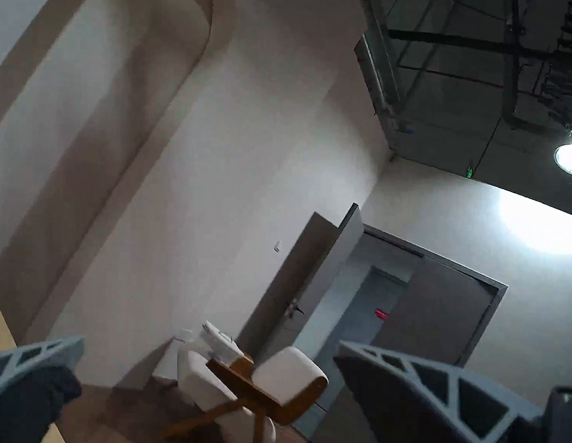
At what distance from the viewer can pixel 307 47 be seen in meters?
2.33

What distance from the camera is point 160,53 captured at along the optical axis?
5.765ft

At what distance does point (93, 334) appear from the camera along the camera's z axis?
1.76 metres

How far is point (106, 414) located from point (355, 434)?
7.851ft

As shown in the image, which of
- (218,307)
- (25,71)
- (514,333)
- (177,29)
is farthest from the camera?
(514,333)

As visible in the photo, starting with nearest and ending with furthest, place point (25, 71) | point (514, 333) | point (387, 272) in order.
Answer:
point (25, 71) → point (514, 333) → point (387, 272)

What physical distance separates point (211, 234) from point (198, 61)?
97.4 centimetres

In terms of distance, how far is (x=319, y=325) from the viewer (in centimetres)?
544.0

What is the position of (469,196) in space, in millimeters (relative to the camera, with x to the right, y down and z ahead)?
(1865, -263, 3962)

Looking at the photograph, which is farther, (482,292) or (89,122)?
(482,292)

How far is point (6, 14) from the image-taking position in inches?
40.35

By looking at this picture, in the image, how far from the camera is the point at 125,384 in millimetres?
2059

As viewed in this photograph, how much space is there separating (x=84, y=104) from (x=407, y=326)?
3225 mm

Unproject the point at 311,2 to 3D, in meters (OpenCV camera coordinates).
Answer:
(0.178, -1.305, 2.212)

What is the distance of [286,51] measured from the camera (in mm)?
2188

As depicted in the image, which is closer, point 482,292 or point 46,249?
point 46,249

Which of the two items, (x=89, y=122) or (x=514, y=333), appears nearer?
(x=89, y=122)

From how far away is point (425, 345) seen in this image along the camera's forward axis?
3.42m

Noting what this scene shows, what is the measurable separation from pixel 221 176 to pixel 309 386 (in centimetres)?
126.6

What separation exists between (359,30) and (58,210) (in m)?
2.35

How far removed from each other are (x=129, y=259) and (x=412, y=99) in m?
3.73

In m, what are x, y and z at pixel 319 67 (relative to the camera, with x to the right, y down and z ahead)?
(0.233, -1.005, 2.486)

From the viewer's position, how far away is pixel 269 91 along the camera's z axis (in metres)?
2.19
